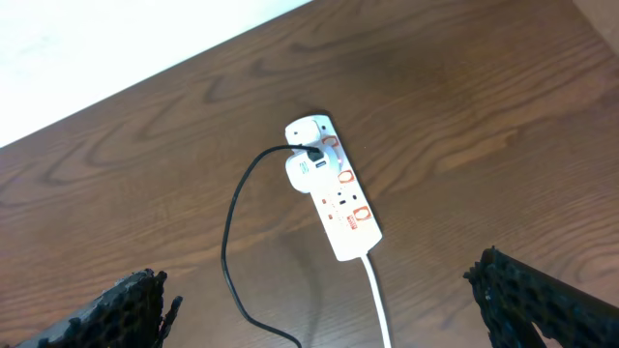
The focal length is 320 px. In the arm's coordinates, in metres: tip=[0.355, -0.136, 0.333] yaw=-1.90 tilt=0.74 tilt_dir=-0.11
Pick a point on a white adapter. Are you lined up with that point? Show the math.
White adapter: pixel (321, 173)
Going straight down, the gripper lands at: (355, 270)
Error right in the image ≈ -0.037 m
Error up in the image ≈ 0.120 m
Image right, in the arm's axes = (cos(yaw), sin(yaw)) = (cos(-1.90), sin(-1.90)) = (-0.323, -0.946)
Image up, in the arm's axes = (-sin(yaw), cos(yaw)) = (0.946, -0.323)
Move = error right × image right + error up × image up = -0.037 × (-0.323, -0.946) + 0.120 × (0.946, -0.323) = (0.125, -0.004) m
Goal = tip + move = (0.355, -0.136) + (0.125, -0.004) = (0.480, -0.140) m
Distance to move = √(0.125² + (-0.004)²) = 0.125 m
Lined up (within 0.02 m)? 0.125 ≥ 0.02, so no
